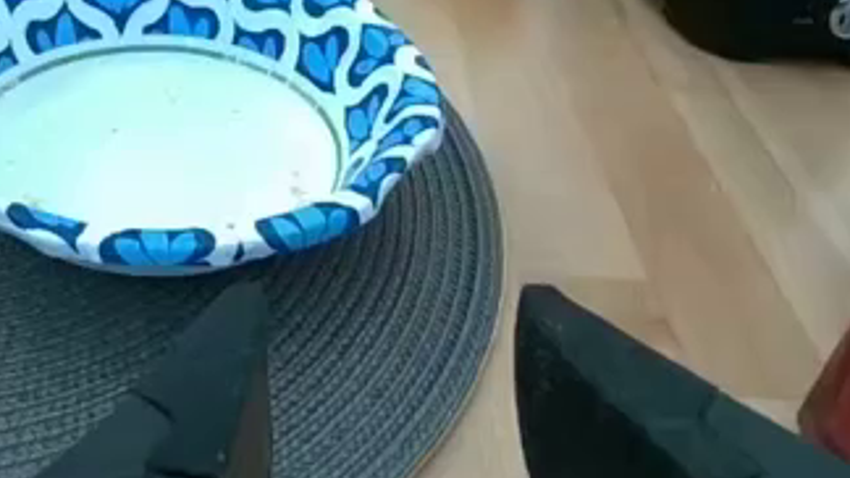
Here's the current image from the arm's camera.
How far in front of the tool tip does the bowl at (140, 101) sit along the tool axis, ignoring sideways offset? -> 20.1 centimeters
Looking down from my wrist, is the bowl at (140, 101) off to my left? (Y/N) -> Y
